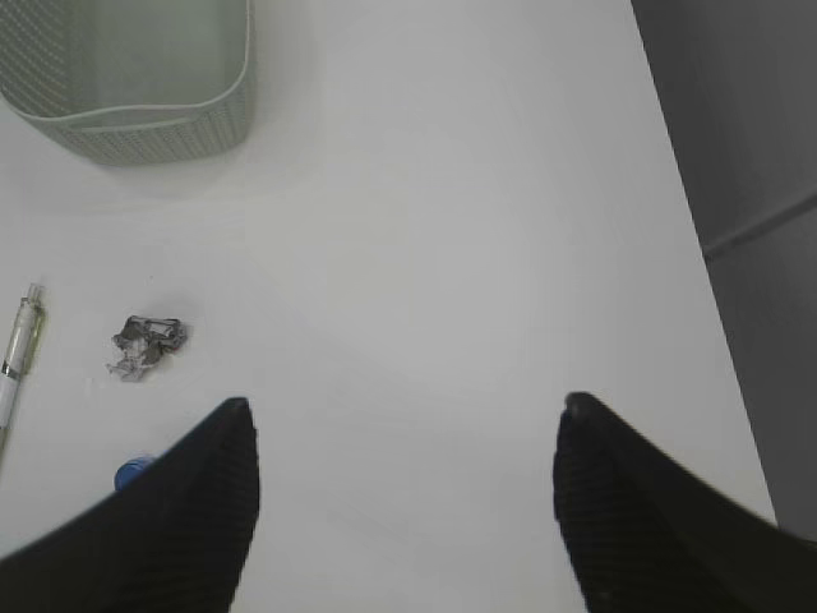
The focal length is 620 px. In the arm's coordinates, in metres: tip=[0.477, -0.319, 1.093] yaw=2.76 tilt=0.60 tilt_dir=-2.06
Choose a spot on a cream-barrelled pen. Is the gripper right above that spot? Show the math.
Cream-barrelled pen: pixel (29, 316)
Spot straight below the gripper: (362, 395)
Offset right in the image ~ -0.219 m
Offset up in the image ~ 0.054 m
Image right, in the arm's axes = (cos(yaw), sin(yaw)) = (cos(2.76), sin(2.76)) = (-0.928, 0.372)
Image up, in the arm's axes = (-sin(yaw), cos(yaw)) = (-0.372, -0.928)
Move = offset right * image right + offset up * image up = -0.219 * (-0.928, 0.372) + 0.054 * (-0.372, -0.928) = (0.183, -0.132) m
New position = tip + move = (0.477, -0.319) + (0.183, -0.132) = (0.660, -0.451) m
Distance to move = sqrt(0.183**2 + (-0.132)**2) = 0.226 m
Lined up (within 0.02 m)? 0.226 >= 0.02, so no
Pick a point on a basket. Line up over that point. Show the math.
Basket: pixel (132, 82)
Spot straight below the gripper: (362, 395)
Offset right in the image ~ -0.173 m
Offset up in the image ~ 0.233 m
Image right, in the arm's axes = (cos(yaw), sin(yaw)) = (cos(2.76), sin(2.76)) = (-0.928, 0.372)
Image up, in the arm's axes = (-sin(yaw), cos(yaw)) = (-0.372, -0.928)
Move = offset right * image right + offset up * image up = -0.173 * (-0.928, 0.372) + 0.233 * (-0.372, -0.928) = (0.074, -0.281) m
New position = tip + move = (0.477, -0.319) + (0.074, -0.281) = (0.551, -0.600) m
Distance to move = sqrt(0.074**2 + (-0.281)**2) = 0.291 m
Lined up before the move (within 0.02 m)? 0.291 >= 0.02, so no
